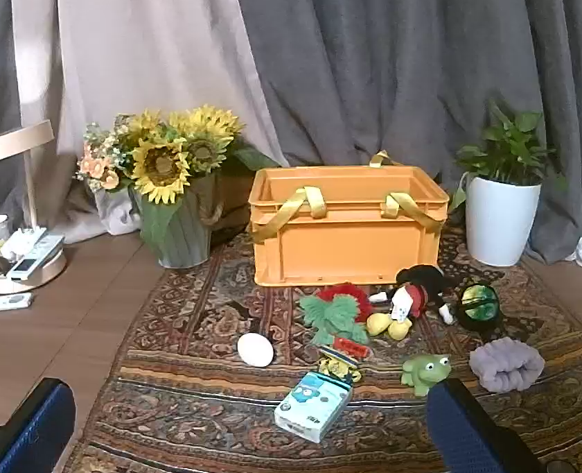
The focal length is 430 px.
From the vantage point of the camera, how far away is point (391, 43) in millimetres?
727

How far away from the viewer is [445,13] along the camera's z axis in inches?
28.19

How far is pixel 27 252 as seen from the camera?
27.98 inches

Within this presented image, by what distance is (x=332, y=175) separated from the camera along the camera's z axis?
765mm

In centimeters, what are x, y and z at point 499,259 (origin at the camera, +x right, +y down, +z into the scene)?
(37.8, 3.6, 70.5)

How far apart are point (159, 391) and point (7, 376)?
234mm

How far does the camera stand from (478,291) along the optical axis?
53.1 cm

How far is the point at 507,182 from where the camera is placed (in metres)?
0.664

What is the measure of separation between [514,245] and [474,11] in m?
0.426

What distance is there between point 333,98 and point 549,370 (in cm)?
57.4

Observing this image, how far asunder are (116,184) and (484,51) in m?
0.674

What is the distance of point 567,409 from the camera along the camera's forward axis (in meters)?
0.390

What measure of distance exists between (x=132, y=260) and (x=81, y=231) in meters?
0.211

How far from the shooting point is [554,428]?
0.368 meters

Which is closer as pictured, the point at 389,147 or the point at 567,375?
the point at 567,375

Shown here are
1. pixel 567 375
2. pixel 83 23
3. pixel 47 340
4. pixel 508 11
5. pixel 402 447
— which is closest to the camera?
pixel 402 447

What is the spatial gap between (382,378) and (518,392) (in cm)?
17.0

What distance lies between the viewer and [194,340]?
1.792 ft

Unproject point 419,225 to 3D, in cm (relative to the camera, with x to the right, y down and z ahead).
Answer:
(19.3, -1.7, 61.9)

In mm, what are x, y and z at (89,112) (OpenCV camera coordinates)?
(-391, -249, 747)

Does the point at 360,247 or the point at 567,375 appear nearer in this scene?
the point at 567,375

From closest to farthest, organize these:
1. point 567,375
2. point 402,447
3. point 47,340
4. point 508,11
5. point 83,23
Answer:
point 402,447 < point 567,375 < point 47,340 < point 508,11 < point 83,23

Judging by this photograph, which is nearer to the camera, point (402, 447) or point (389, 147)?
point (402, 447)
